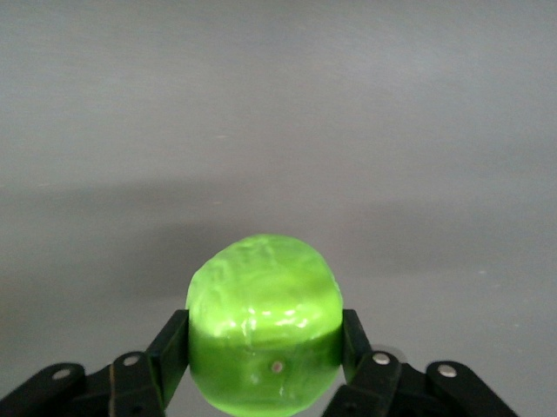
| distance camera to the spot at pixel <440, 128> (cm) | 30.7 |
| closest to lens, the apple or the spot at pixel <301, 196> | apple |
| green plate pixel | No green plate in view. |
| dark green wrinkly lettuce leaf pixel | Dark green wrinkly lettuce leaf not found. |
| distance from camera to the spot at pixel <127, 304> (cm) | 35.0 |
